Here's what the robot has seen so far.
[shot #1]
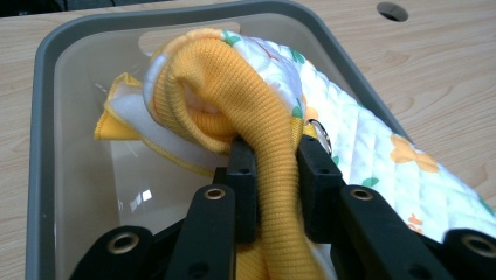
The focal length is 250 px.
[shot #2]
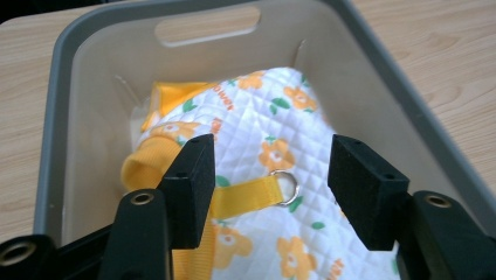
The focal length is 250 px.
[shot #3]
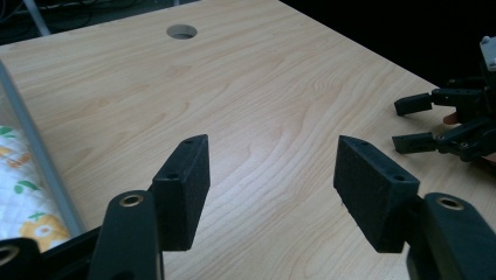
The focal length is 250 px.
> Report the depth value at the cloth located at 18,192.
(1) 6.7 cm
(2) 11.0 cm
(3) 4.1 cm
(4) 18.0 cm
(4)
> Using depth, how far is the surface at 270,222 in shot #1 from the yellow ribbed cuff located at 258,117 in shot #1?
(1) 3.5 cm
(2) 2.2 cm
(1)
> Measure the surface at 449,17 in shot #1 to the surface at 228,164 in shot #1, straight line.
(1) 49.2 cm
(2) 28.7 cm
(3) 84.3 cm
(1)
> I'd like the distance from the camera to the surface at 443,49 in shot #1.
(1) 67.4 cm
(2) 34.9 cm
(2)
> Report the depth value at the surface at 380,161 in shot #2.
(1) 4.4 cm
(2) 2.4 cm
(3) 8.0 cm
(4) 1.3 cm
(3)
